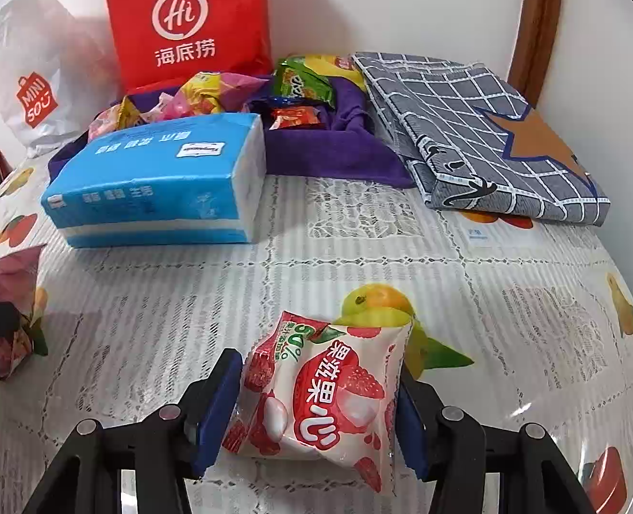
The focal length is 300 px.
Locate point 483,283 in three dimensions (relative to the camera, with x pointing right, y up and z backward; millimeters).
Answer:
(106, -15, -167)

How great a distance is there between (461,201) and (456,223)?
1.7 cm

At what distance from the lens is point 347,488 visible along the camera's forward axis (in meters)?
0.090

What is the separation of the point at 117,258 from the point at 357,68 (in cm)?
34.9

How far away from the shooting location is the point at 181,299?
153mm

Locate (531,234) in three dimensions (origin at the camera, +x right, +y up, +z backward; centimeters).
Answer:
(18.2, 2.3, -20.1)

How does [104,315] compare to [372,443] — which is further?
[104,315]

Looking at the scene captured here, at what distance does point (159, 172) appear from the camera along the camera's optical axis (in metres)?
0.141

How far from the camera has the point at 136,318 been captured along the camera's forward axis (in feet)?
0.468

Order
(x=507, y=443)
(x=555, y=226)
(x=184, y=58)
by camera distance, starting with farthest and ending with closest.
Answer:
(x=184, y=58) → (x=555, y=226) → (x=507, y=443)

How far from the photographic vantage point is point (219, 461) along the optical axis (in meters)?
0.095

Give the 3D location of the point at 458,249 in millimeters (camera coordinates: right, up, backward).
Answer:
(96, 6, -185)

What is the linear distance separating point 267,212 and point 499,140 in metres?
0.282

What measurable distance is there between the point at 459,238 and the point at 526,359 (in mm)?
96

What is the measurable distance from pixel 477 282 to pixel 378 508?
0.141 metres

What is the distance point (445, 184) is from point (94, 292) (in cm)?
24.6

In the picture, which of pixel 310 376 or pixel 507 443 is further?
pixel 310 376

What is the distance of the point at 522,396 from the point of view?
114mm

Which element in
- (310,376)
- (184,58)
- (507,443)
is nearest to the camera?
(507,443)

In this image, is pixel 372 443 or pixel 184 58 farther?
pixel 184 58

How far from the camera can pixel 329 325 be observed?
115 millimetres

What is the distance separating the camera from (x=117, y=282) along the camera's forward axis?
0.520ft

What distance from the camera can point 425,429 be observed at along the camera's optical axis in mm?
67
